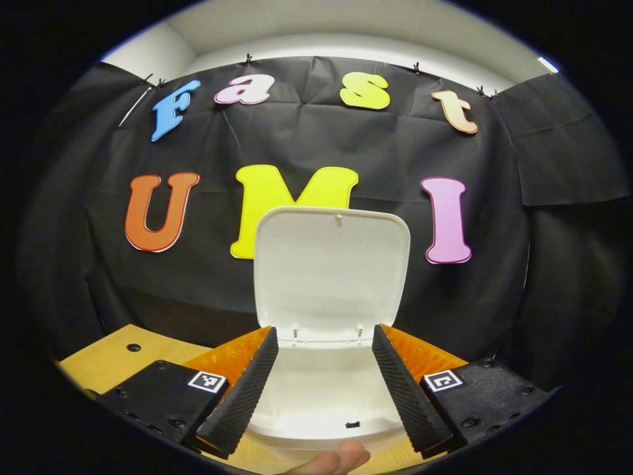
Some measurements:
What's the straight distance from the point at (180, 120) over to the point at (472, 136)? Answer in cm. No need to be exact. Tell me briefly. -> The point at (180, 120) and the point at (472, 136) are 115 centimeters apart.
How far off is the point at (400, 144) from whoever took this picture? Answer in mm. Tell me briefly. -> The point at (400, 144) sits 579 millimeters from the camera.
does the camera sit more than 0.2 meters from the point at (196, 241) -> yes
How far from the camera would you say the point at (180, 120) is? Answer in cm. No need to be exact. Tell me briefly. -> From the lens, the point at (180, 120) is about 57 centimeters away.
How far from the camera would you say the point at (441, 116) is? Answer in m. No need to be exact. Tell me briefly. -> The distance from the camera to the point at (441, 116) is 0.60 meters.
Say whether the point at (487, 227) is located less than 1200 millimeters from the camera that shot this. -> yes
